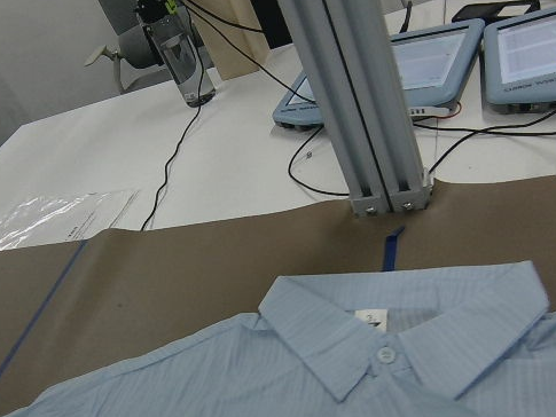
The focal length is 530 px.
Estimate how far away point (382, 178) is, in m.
0.457
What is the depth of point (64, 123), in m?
1.404
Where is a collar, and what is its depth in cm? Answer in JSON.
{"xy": [487, 304], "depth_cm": 37.6}
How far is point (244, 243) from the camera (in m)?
0.544
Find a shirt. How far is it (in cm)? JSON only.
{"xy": [460, 412], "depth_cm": 33.0}
